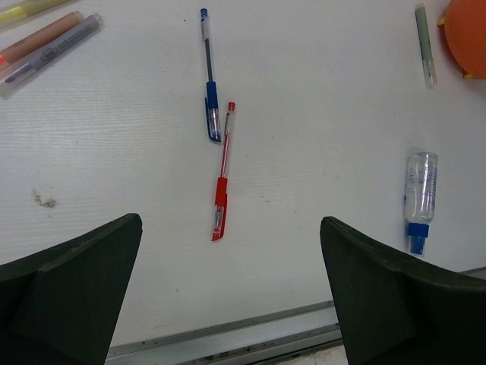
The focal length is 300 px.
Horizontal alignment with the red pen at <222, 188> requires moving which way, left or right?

left

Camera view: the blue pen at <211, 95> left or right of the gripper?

left

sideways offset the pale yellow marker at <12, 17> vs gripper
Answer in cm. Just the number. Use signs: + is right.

-20.5

